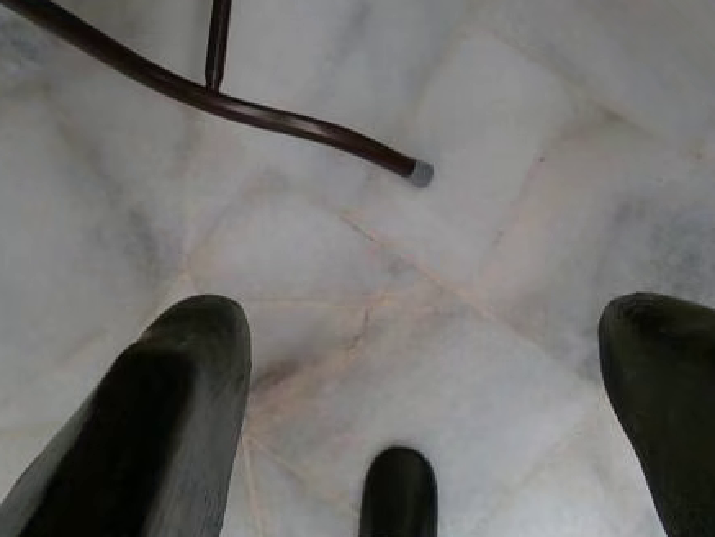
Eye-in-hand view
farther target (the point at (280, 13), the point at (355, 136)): The point at (280, 13).
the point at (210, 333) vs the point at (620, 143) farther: The point at (620, 143).
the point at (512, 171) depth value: 0.696 meters.
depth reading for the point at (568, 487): 0.625 meters.
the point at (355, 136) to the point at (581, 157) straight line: 0.240 meters.
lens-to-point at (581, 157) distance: 0.692 meters.
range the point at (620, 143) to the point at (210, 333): 0.689 meters.
